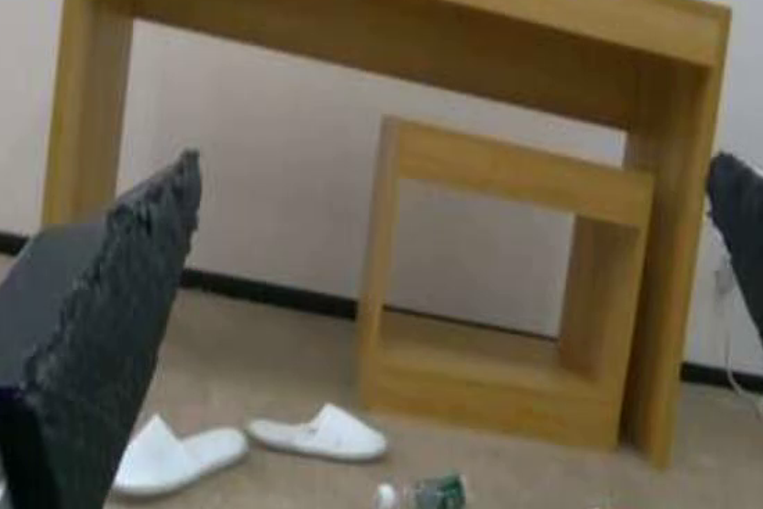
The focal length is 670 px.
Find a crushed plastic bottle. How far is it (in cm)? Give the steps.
Location: (433, 497)
Endpoints: (373, 507), (467, 494)
Size in pixels = √((467 - 373)² + (507 - 494)²) = 95 px
Real size ≈ 15.4 cm
Depth = focal length · real size / size in pixels = 670 · 15.4 / 95 = 108.6 cm
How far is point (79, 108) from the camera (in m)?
1.341
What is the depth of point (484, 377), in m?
1.438
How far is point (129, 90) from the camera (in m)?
1.910
